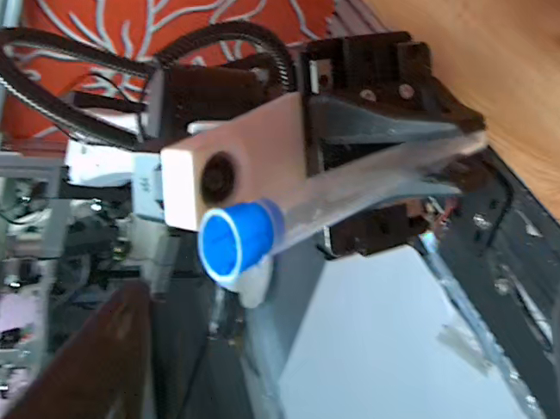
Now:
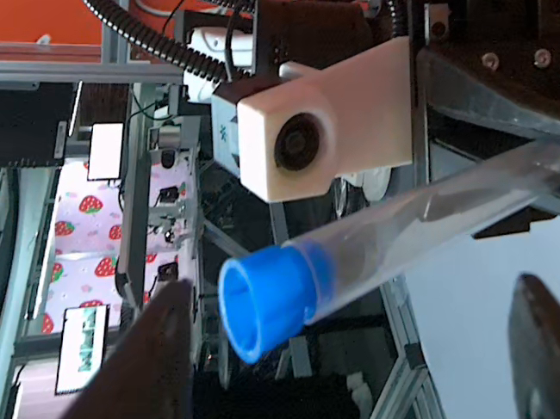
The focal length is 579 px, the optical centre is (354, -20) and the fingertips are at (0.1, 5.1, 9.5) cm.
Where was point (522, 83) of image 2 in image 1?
[394, 105]
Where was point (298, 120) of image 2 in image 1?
[218, 158]
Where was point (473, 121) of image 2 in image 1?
[358, 141]
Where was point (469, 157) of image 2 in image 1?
[356, 161]
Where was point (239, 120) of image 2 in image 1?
[163, 166]
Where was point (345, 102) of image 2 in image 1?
[254, 143]
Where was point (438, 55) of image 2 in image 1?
[327, 97]
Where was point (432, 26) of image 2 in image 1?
[318, 78]
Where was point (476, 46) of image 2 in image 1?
[355, 88]
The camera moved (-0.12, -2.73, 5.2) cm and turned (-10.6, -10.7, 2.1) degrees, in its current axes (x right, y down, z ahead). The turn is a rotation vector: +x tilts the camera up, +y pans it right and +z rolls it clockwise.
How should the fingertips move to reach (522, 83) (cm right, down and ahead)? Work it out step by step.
Match in image 1: (394, 105)
Lens distortion: small
Corrected for the turn = (394, 105) rotated by (10.6, 10.7, -2.1) degrees = (506, -6)
Parallax in y = -6 − 83 = -89 px
Pixels from centre = -6 − (-20) = 14 px
Depth = (focal length × move down − pixels from centre × move ahead) / parallax = (579 × (-2.73) − 14 × 5.2) / (-89) = (-1580.67 − 72.8) / (-89) = -1653.47 / (-89) = 18.6 cm
Right of the camera ≈ 5.4 cm
Down from the camera ≈ 3.1 cm
From the fingertips = (right, down, depth) − fingertips = (5.4, 3.1, 18.6) − (0.1, 5.1, 9.5) = (5.3, -2.0, 9.1) cm
Is that point where the fingertips would close? no
